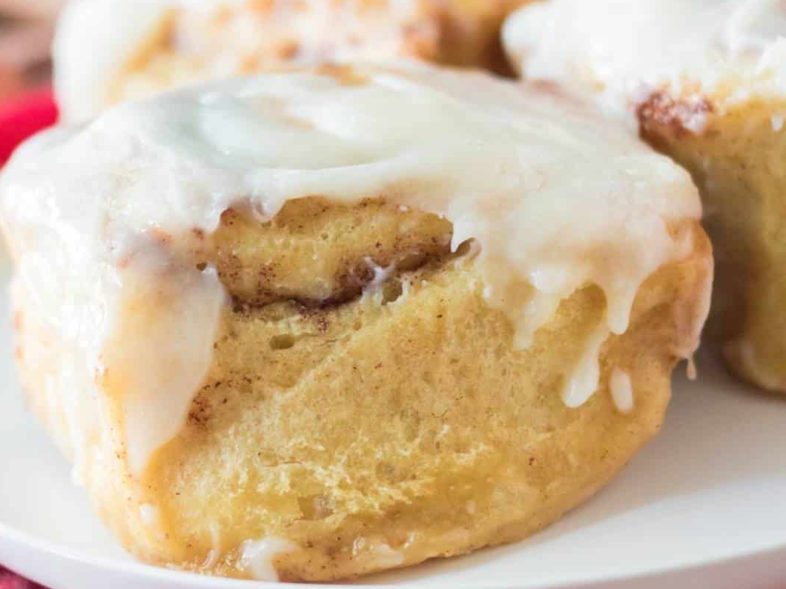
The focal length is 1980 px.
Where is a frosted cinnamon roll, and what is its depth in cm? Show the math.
Position in the image: (345, 313)
Opposite edges: (18, 330), (707, 291)
Span in the image = √((707 − 18)² + (330 − 291)²) = 690 px
True span ≈ 8.5 cm
Distance from the camera = focal length × true span / span in the image = 1980 × 8.5 / 690 = 24.4 cm
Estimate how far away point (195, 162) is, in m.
0.246
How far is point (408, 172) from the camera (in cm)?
24.3
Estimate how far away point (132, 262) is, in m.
0.238
